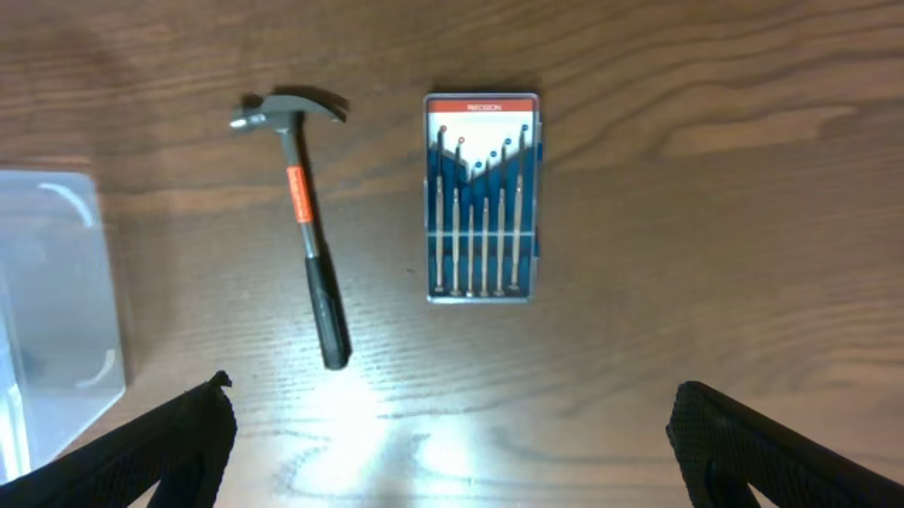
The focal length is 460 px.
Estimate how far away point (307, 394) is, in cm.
33.1
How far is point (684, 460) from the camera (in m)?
0.09
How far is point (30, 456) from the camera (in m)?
0.24
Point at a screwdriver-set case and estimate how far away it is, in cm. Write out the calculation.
Pixel: (482, 126)
Opposite edges: (483, 93), (483, 302)
Apparent size = 302 − 93 = 209 px
Actual size ≈ 13.2 cm
Distance from the camera = focal length × actual size / apparent size = 460 × 13.2 / 209 = 29.1 cm
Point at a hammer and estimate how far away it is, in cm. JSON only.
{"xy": [277, 115], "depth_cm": 27.4}
